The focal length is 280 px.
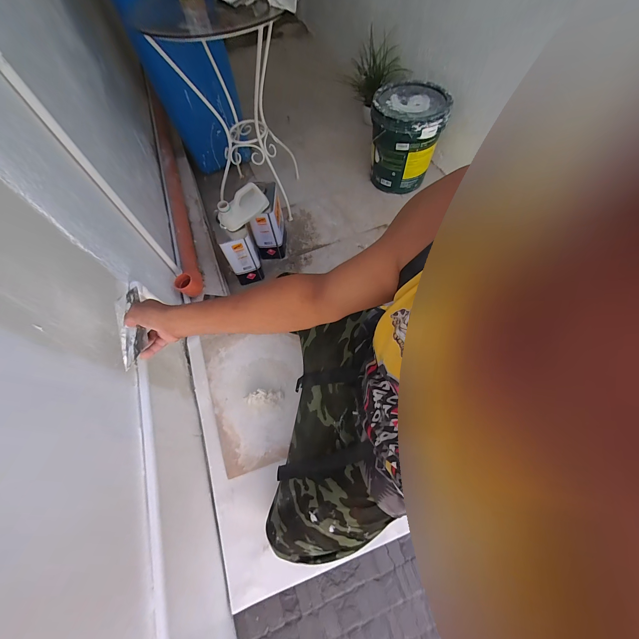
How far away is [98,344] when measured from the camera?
0.534 metres

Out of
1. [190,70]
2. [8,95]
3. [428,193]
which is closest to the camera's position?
[428,193]

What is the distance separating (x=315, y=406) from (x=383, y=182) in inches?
42.87

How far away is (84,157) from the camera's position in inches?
26.52

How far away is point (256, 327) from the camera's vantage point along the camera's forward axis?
1.541 ft

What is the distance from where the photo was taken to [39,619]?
33.3 cm

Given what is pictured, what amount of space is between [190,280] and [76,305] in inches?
18.61

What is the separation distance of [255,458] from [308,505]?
0.834 feet

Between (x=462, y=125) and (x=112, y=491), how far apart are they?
1.543m

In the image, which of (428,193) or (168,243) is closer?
(428,193)

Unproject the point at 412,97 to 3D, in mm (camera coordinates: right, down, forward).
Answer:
(367, -876, 1110)

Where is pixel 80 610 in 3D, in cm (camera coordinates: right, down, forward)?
(-31.6, 38.5, 36.8)

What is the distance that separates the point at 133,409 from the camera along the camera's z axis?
1.843 ft

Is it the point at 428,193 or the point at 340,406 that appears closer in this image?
the point at 428,193

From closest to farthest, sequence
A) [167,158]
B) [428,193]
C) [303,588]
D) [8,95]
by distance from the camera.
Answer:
[428,193] < [8,95] < [303,588] < [167,158]

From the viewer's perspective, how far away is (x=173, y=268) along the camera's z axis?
3.303 ft

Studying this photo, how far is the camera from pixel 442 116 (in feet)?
3.463

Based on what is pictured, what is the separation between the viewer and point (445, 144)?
1.188 metres

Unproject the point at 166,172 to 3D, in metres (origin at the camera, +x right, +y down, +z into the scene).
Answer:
(-0.670, -0.644, 1.237)

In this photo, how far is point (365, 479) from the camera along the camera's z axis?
541mm

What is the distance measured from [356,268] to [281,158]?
3.738 feet

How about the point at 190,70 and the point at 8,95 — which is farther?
the point at 190,70

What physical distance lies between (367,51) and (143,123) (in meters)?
1.112
